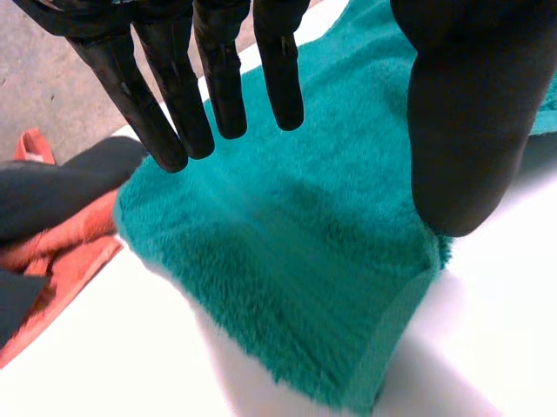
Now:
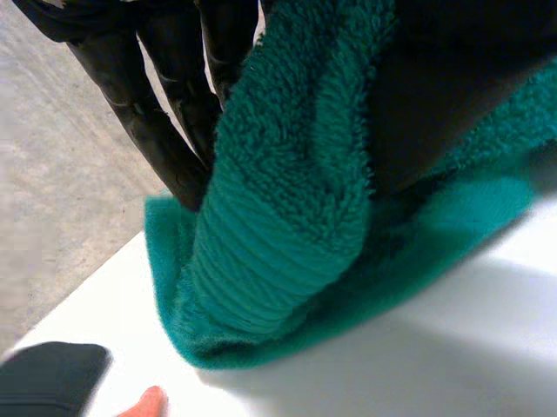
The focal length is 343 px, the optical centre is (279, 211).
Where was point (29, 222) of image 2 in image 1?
[87, 76]
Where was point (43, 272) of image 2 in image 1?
[93, 114]
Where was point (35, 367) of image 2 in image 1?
[119, 144]
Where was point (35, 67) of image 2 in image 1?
out of view
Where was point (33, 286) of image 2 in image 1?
[86, 123]
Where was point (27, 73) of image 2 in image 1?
out of view
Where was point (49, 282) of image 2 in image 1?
[97, 123]
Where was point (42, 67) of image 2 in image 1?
out of view
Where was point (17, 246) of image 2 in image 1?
[78, 92]
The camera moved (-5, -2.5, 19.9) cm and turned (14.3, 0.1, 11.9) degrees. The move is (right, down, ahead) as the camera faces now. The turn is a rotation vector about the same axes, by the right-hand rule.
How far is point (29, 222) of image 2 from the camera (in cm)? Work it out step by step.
In image 1: (87, 76)
Lens distortion: small
Without the rotation = (87, 76) rotated by (-14.3, -0.1, -11.9) degrees = (82, 207)
Shift in x = 82 - 29 = 53 px
Pixels from centre = 82 - 279 = -197 px
Depth = (focal length × move right - pixels from centre × move ahead) / shift = (343 × (-5) - (-197) × 19.9) / 53 = (-1715 - (-3920.3)) / 53 = 2205.3 / 53 = 41.6 cm
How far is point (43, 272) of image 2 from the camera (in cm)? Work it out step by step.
In image 1: (93, 114)
Lens distortion: small
Without the rotation = (93, 114) rotated by (-14.3, -0.1, -11.9) degrees = (90, 240)
Shift in x = 90 - 43 = 47 px
Pixels from centre = 90 - 279 = -189 px
Depth = (focal length × move right - pixels from centre × move ahead) / shift = (343 × (-5) - (-189) × 19.9) / 47 = (-1715 - (-3761.1)) / 47 = 2046.1 / 47 = 43.5 cm
